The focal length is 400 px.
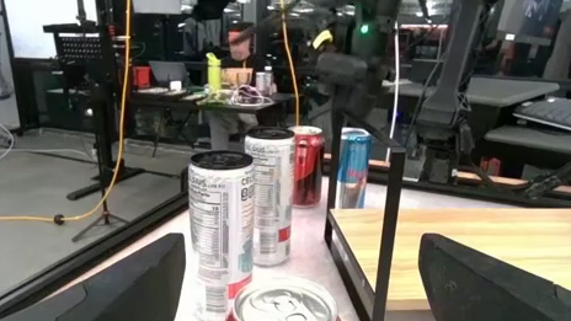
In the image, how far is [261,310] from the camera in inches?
8.82

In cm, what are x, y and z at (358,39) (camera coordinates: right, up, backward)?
(9.4, 15.5, -52.7)

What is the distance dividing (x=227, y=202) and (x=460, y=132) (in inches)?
21.11

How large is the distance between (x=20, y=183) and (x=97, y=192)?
702 mm

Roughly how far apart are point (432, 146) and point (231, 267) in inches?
20.66

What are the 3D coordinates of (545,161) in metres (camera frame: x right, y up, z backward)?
(0.584, -0.004, -0.923)

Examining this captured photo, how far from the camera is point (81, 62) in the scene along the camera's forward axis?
2.367m

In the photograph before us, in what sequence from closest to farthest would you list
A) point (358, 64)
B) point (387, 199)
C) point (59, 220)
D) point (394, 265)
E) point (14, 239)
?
1. point (387, 199)
2. point (394, 265)
3. point (358, 64)
4. point (14, 239)
5. point (59, 220)

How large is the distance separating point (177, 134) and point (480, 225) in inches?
159.54

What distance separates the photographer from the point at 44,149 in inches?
157.92

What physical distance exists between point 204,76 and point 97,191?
121.6 cm

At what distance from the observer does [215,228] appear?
0.334m

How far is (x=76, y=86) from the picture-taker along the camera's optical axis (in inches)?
95.80

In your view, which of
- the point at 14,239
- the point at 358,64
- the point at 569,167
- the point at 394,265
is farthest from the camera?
the point at 14,239

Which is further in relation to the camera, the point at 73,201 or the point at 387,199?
the point at 73,201

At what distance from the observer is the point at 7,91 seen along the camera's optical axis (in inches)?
169.53

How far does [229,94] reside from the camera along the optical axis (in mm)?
2396

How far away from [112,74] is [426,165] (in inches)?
82.72

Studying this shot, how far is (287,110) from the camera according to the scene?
2.641 metres

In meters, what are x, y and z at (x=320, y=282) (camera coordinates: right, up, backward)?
(0.039, -0.139, -0.449)

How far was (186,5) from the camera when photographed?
3722mm

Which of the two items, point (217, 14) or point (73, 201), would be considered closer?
point (73, 201)

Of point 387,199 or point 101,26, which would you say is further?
point 101,26
